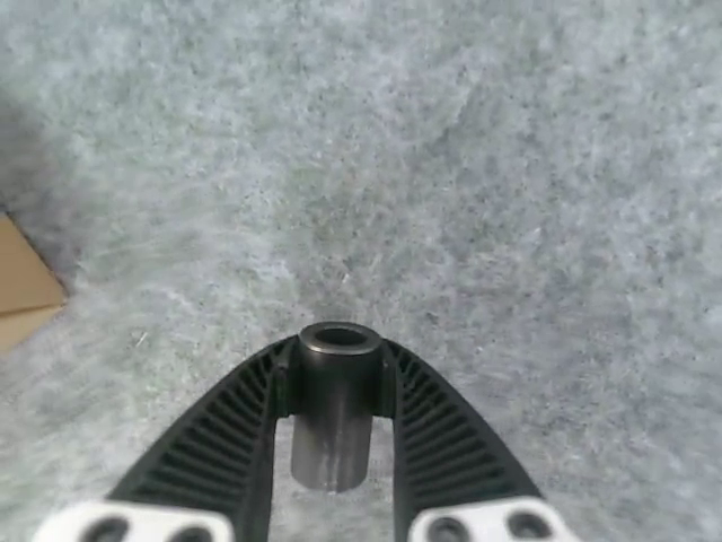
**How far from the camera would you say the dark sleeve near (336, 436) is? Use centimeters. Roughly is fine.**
12

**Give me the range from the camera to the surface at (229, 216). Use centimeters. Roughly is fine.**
14

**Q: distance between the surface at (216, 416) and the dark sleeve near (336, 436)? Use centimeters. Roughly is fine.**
3

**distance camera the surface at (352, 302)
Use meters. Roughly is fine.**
0.14

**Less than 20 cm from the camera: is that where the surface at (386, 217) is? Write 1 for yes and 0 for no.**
1

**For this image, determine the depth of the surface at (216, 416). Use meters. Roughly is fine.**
0.10

